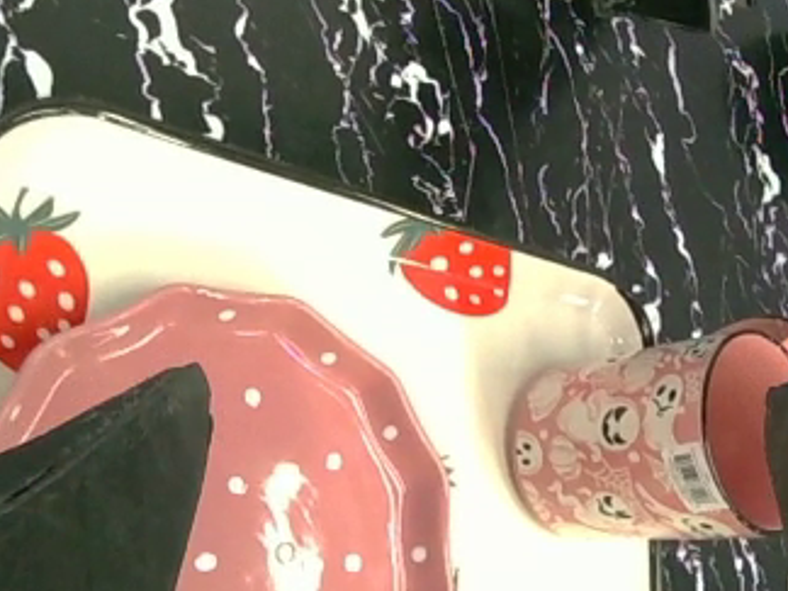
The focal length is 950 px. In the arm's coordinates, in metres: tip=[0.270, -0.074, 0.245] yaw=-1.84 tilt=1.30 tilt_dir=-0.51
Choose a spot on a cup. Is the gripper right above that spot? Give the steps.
Cup: at (640, 443)
Spot straight below the gripper: (36, 499)
Gap right in the image: about 0.206 m
Gap up in the image: about 0.032 m
Image right, in the arm's axes = (cos(yaw), sin(yaw)) = (cos(-1.84), sin(-1.84)) = (-0.266, -0.964)
Image up, in the arm's axes = (-sin(yaw), cos(yaw)) = (0.964, -0.266)
Move = gap right * image right + gap up * image up = 0.206 * (-0.266, -0.964) + 0.032 * (0.964, -0.266) = (-0.024, -0.207) m
New position = tip + move = (0.270, -0.074) + (-0.024, -0.207) = (0.246, -0.281) m
Distance to move = sqrt((-0.024)^2 + (-0.207)^2) = 0.208 m
Lined up (within 0.02 m)? 0.208 >= 0.02, so no
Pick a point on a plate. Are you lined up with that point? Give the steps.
Plate: at (317, 589)
Spot straight below the gripper: (36, 499)
Gap right in the image: about 0.104 m
Gap up in the image: about -0.026 m
Image right, in the arm's axes = (cos(yaw), sin(yaw)) = (cos(-1.84), sin(-1.84)) = (-0.266, -0.964)
Image up, in the arm's axes = (-sin(yaw), cos(yaw)) = (0.964, -0.266)
Move = gap right * image right + gap up * image up = 0.104 * (-0.266, -0.964) + (-0.026) * (0.964, -0.266) = (-0.053, -0.093) m
New position = tip + move = (0.270, -0.074) + (-0.053, -0.093) = (0.217, -0.167) m
Distance to move = sqrt((-0.053)^2 + (-0.093)^2) = 0.107 m
Lined up (within 0.02 m)? 0.107 >= 0.02, so no
